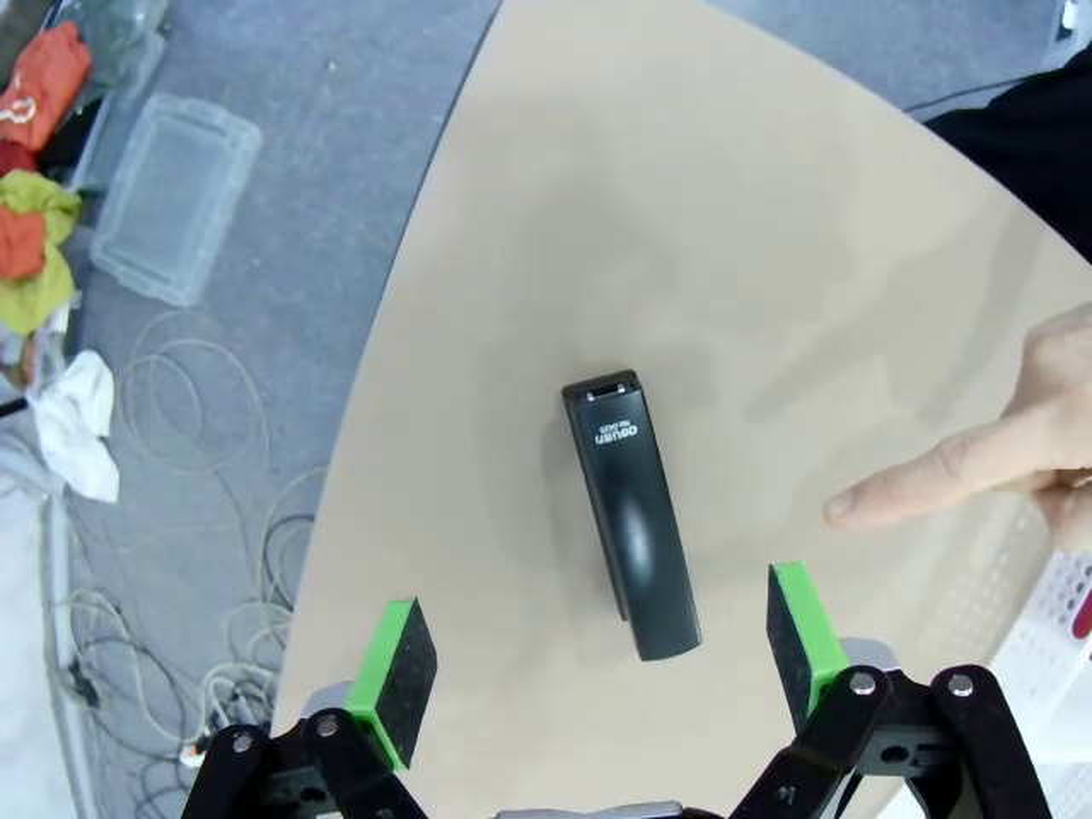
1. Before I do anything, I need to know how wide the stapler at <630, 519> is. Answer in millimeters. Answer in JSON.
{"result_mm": 30}
